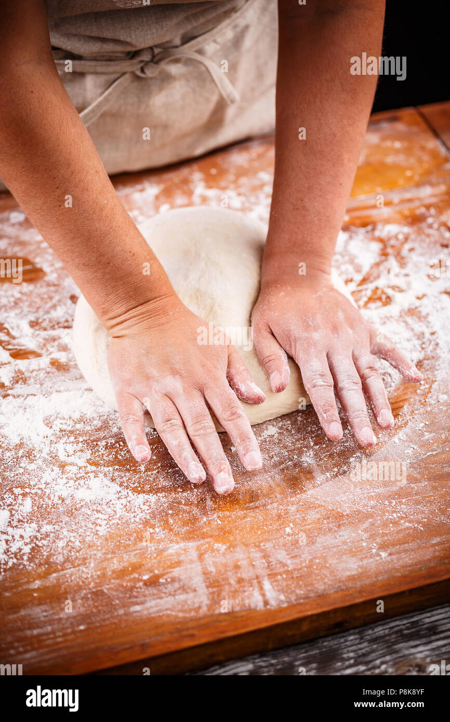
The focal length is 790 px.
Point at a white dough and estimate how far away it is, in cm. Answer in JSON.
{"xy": [207, 291], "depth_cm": 70.8}
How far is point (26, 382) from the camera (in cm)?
72.4
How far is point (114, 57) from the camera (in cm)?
80.6
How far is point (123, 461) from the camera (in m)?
0.661
